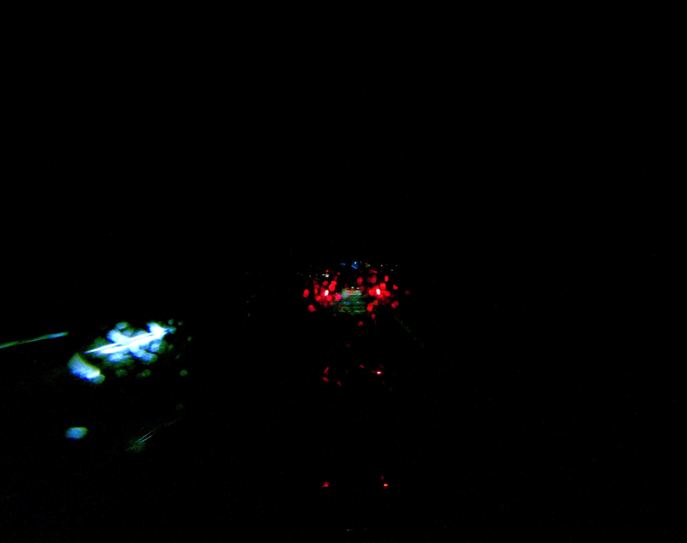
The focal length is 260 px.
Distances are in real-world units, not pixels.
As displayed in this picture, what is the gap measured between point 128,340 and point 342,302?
183 inches

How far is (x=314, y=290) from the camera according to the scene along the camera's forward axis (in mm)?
7451

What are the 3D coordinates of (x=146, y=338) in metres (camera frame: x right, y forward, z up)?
(-3.17, 4.04, -1.06)

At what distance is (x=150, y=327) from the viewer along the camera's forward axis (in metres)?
4.15

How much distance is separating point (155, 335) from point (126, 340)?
42cm

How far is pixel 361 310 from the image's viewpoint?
7337 millimetres

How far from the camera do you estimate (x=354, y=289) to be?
7401mm

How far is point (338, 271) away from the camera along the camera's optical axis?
24.2 ft

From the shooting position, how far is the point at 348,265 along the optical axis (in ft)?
24.9

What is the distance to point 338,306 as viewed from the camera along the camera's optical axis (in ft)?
24.2

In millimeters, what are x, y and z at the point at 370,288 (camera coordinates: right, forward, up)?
(632, 7394, -519)

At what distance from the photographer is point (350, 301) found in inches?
290

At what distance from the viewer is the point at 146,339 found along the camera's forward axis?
4.00 metres

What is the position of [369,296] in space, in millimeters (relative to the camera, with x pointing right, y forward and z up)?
(608, 7366, -755)
